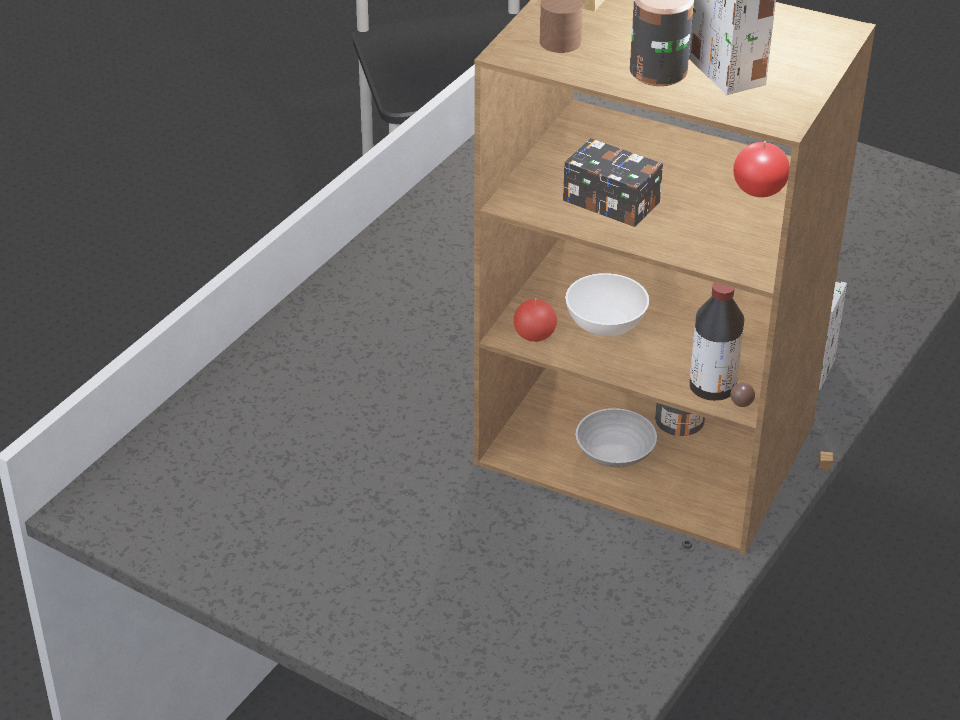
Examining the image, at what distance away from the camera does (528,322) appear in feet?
8.88

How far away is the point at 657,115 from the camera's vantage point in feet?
12.01

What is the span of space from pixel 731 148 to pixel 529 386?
0.54 metres

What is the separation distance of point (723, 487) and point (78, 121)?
285.4 centimetres

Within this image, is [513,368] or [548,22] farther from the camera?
[513,368]

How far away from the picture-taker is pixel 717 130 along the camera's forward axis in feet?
11.87

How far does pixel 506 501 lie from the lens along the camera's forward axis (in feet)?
9.31

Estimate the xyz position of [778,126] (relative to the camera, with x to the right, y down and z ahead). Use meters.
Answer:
(0.366, -0.286, 2.327)

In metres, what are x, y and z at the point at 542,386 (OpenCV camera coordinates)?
(0.100, 0.042, 3.028)

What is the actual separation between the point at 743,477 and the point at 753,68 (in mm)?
736

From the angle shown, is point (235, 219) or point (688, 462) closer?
point (688, 462)

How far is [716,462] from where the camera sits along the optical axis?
2893 millimetres

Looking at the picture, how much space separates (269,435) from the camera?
116.10 inches

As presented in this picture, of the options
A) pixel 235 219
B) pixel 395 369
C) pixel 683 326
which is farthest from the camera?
pixel 235 219

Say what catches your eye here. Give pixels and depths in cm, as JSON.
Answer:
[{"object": "ball", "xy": [742, 394], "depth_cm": 261.4}, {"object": "box", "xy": [612, 182], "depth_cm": 254.0}]

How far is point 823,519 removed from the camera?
13.081ft

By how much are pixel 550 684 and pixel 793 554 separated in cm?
145.1

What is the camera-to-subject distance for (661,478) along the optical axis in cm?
286.5
